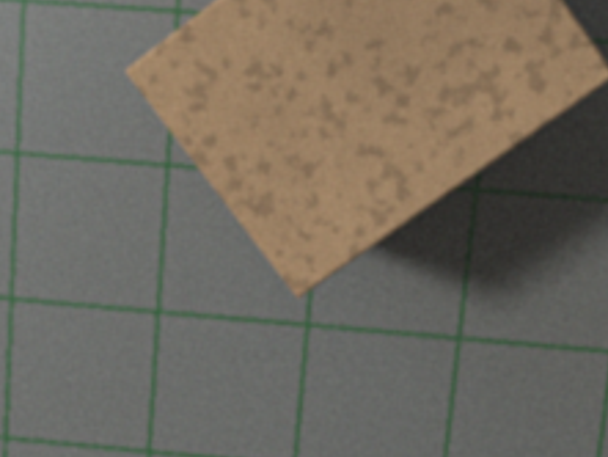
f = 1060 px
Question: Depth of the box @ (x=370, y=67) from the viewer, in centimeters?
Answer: 23.7 cm

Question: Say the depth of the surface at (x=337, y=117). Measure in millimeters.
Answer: 239 mm

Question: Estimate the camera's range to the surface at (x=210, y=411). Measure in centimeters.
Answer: 34.9 cm

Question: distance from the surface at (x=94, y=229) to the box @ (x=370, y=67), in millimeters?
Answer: 132 mm

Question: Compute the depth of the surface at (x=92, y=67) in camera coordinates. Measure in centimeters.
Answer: 32.3 cm

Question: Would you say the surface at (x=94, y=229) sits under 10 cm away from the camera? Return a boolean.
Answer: false

